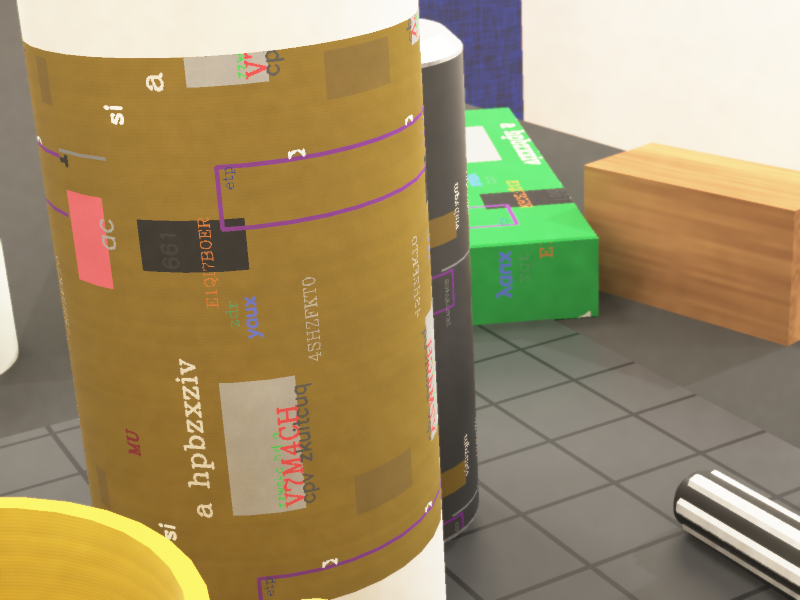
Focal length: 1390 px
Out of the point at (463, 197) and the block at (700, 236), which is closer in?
The point at (463, 197)
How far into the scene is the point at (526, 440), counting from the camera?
16.7 in
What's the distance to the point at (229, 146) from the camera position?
9.5 in
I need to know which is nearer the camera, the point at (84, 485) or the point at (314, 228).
The point at (314, 228)
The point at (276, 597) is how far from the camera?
10.8 in
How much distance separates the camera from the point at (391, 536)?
11.1 in
